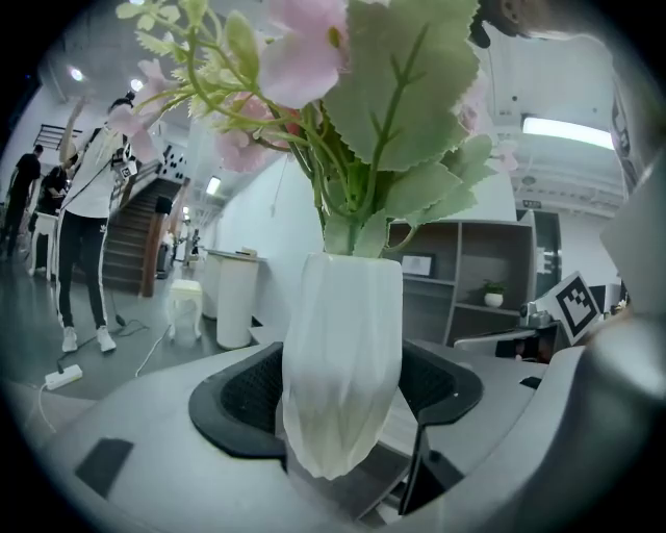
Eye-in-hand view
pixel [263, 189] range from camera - 1.95 metres.
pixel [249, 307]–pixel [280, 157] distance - 1.94 metres.
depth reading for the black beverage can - No black beverage can visible.
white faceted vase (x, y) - [341, 359]
